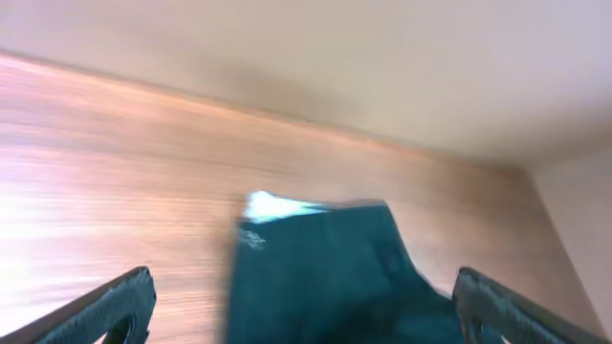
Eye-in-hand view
Operator: Based on this wrist cam shot, is the shorts at pixel (325,278) left of where the TCP is now?
Robot: No.
Operator: Is the gripper going to be short of the shorts at pixel (325,278) even after moving 40 cm in the direction it points?
Robot: No.
